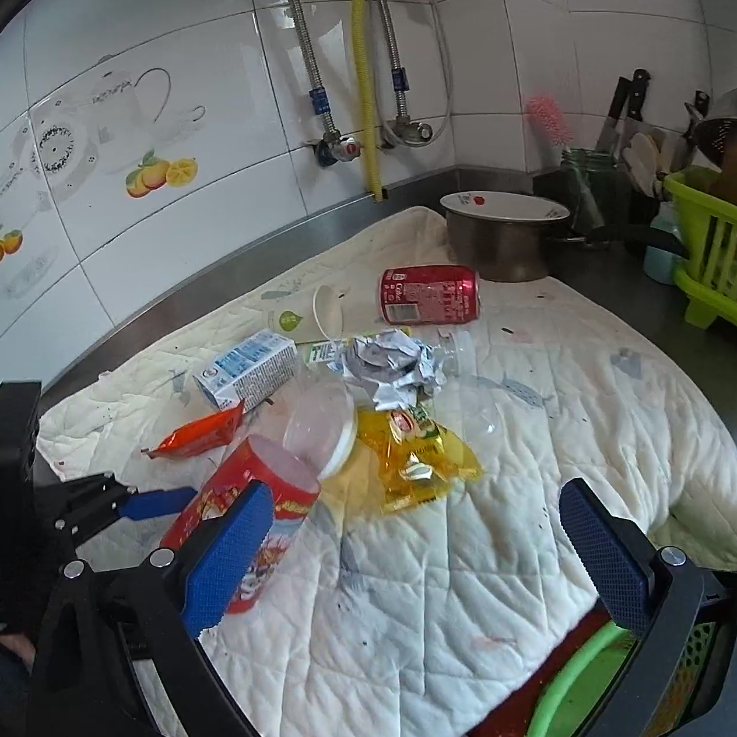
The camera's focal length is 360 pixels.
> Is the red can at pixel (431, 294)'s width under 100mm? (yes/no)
Yes
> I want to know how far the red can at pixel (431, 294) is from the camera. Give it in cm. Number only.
37.7
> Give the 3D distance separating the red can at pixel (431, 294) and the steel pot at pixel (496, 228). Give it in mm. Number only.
138
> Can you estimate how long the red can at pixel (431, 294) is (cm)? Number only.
10.7
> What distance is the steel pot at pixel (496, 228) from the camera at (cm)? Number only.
41.8
